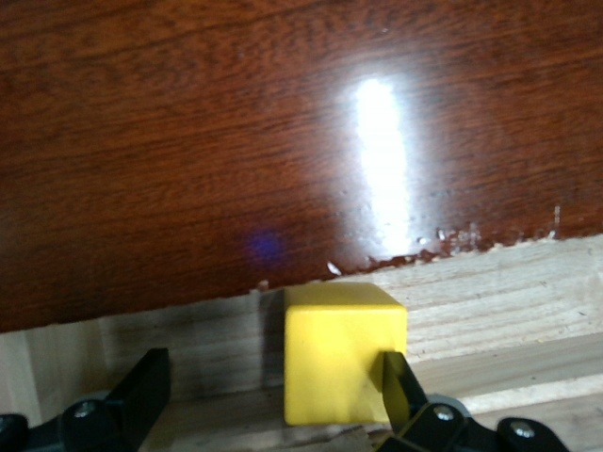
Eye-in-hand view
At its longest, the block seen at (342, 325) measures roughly 2.4 inches.
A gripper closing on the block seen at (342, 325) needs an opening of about 1.5 inches.
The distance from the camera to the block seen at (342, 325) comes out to 5.7 inches.
